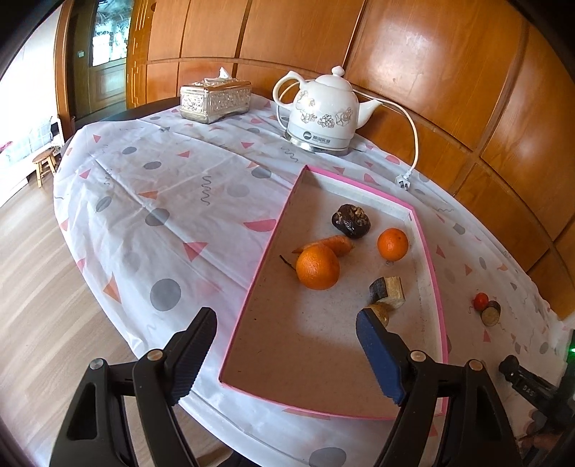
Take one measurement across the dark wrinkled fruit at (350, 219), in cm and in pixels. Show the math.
Physical size ≈ 4.6 cm
Endpoints: (338, 208), (366, 234)
Size in the image = √((366 - 338)² + (234 - 208)²) = 38 px
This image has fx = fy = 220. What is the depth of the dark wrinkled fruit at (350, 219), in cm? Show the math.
Distance = focal length · physical size / size in the image = 220 · 4.6 / 38 = 26.6 cm
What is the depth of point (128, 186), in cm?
25.0
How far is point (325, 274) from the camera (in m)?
0.182
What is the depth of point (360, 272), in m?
0.231
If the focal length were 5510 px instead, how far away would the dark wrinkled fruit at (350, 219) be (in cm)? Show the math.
Distance = focal length · physical size / size in the image = 5510 · 4.6 / 38 = 667.0 cm
